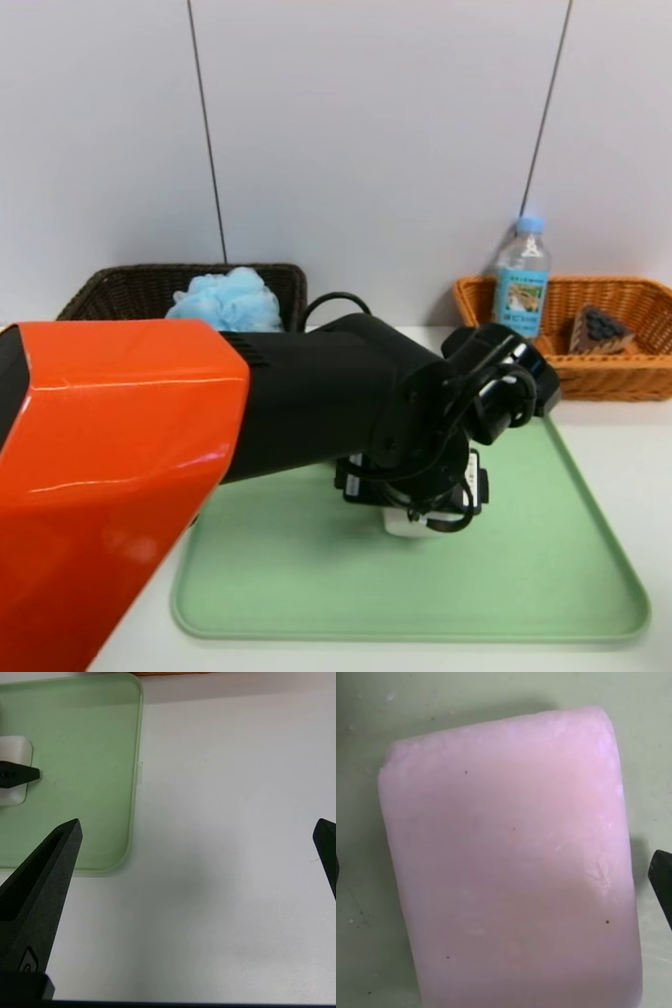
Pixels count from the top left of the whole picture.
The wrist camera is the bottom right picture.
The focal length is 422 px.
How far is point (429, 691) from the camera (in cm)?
12.1
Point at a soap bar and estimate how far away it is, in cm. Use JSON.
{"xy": [510, 879], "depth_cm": 10.3}
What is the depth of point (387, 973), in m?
0.13
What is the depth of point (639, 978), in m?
0.11
